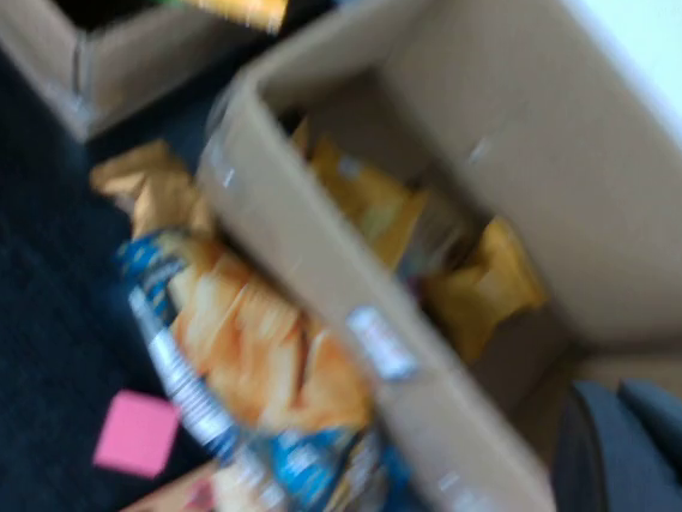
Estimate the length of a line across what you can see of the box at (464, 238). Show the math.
Actual span ≈ 20.5 cm
Endpoints: (339, 332), (647, 103)
Span in the image = √((647 - 339)² + (332 - 103)²) = 384 px
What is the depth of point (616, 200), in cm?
44.8
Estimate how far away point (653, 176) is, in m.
0.414
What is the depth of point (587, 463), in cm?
10.0
